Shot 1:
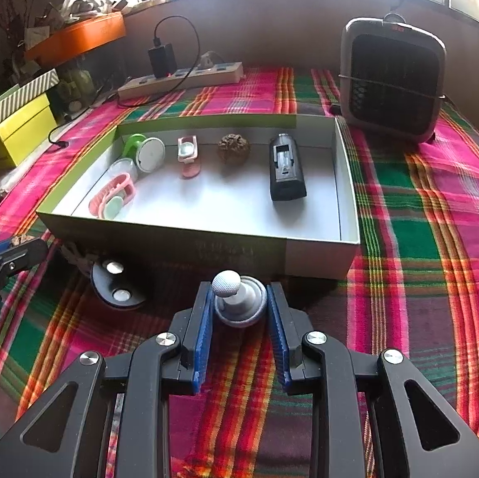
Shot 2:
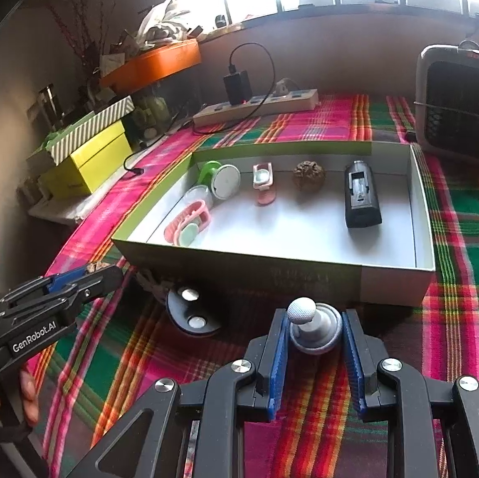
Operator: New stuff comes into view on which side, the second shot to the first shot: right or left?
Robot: right
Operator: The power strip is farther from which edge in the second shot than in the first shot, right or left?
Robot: left
